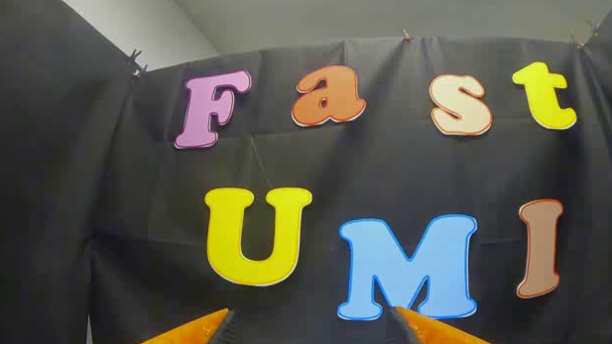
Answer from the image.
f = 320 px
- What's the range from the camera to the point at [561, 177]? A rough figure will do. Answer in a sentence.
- The distance from the camera to the point at [561, 177] comes out to 0.69 meters.
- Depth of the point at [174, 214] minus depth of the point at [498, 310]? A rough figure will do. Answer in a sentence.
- The depth gap between the point at [498, 310] and the farther point at [174, 214] is 0.28 meters.
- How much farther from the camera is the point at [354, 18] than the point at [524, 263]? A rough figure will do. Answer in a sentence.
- The depth offset of the point at [354, 18] relative to the point at [524, 263] is 1.53 meters.
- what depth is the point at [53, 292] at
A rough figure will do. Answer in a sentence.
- The distance from the camera to the point at [53, 292] comes out to 0.70 meters.
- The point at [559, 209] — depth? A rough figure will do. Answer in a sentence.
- The picture puts the point at [559, 209] at a depth of 0.66 meters.
